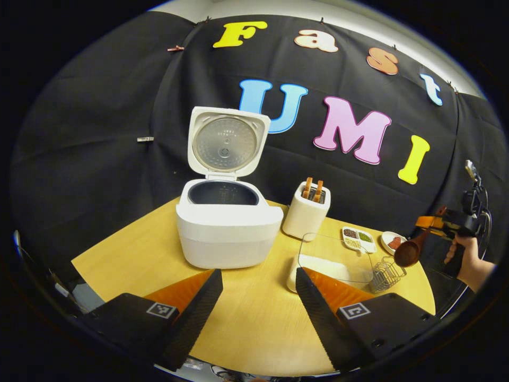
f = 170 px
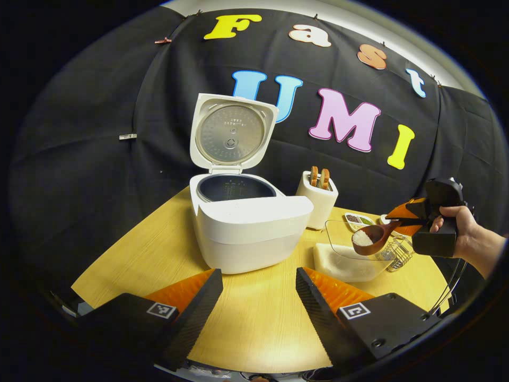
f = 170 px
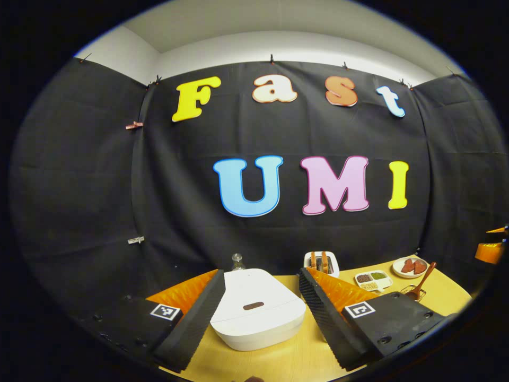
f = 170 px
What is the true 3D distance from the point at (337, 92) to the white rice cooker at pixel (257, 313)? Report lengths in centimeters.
105.9 centimeters
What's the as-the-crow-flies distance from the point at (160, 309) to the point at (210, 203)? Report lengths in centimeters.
76.9 centimeters
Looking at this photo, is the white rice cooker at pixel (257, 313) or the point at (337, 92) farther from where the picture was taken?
the point at (337, 92)
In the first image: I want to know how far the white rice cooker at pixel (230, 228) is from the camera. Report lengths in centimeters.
31.0 centimeters
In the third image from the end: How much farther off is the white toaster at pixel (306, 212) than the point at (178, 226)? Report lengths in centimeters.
19.8 centimeters
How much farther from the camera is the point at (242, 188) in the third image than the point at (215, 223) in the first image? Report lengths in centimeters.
48.5 centimeters
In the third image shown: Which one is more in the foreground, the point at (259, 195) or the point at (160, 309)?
the point at (160, 309)
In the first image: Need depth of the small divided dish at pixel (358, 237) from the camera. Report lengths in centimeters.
58.5 centimeters
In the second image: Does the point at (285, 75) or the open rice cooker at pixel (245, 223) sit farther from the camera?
the point at (285, 75)
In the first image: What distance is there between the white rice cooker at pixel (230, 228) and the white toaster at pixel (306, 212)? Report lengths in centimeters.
29.4 centimeters
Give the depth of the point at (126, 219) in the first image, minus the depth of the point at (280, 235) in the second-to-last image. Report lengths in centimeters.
49.9 centimeters
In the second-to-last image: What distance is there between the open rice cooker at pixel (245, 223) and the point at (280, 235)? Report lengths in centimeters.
8.7 centimeters
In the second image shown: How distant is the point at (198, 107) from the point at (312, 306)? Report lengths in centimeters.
47.6 centimeters
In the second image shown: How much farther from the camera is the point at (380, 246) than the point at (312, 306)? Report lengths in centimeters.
18.8 centimeters
